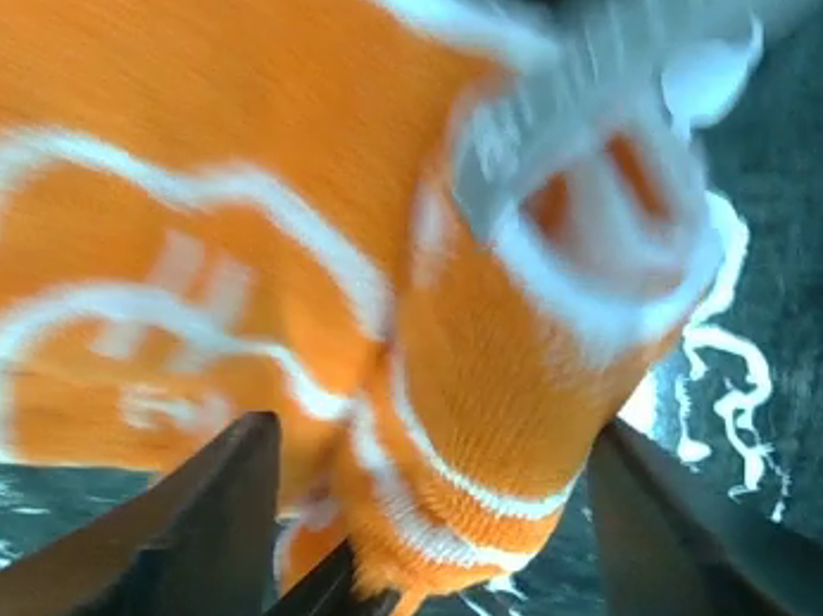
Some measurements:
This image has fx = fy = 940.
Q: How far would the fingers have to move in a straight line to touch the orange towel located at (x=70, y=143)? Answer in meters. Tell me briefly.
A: My estimate: 0.077 meters.
